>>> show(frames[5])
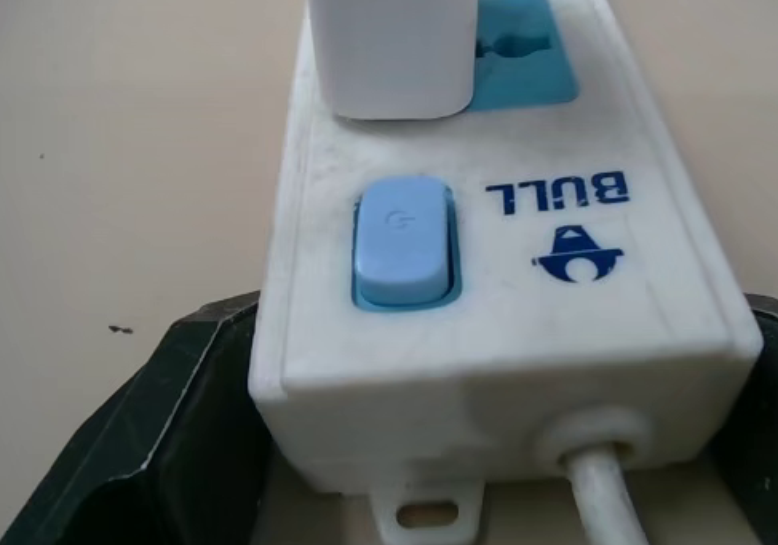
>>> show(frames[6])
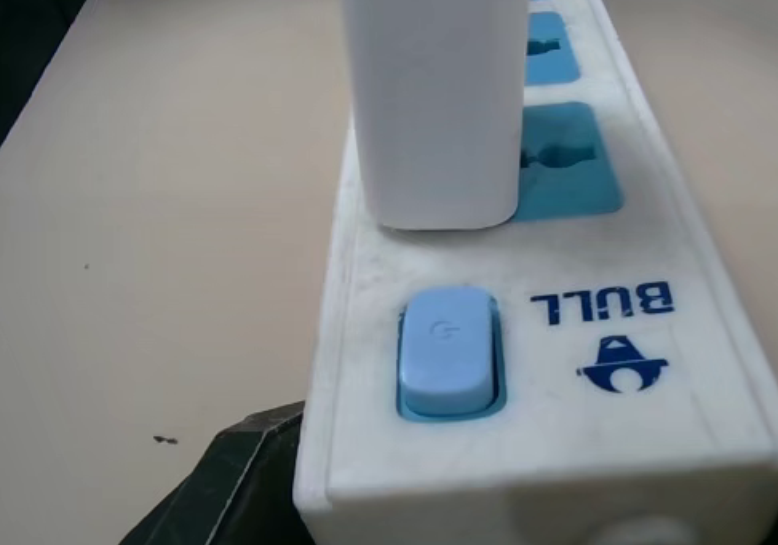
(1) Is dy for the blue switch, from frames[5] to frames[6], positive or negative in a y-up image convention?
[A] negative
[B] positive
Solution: [A]
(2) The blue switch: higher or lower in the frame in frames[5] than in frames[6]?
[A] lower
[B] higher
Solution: [B]
